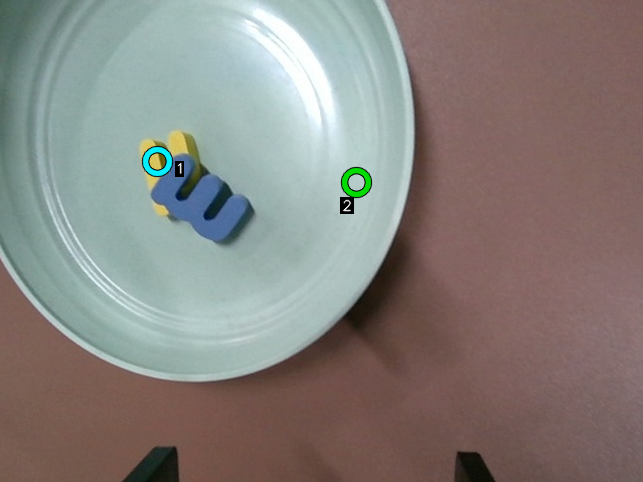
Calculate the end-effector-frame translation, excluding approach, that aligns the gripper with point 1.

Move the gripper 7.3 cm to the left and 11.8 cm up.

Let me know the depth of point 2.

It's 19.6 cm away.

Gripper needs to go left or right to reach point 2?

The answer is right.

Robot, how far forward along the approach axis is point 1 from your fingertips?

Around 5.1 cm forward.

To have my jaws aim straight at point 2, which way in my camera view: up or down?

The gripper should go up.

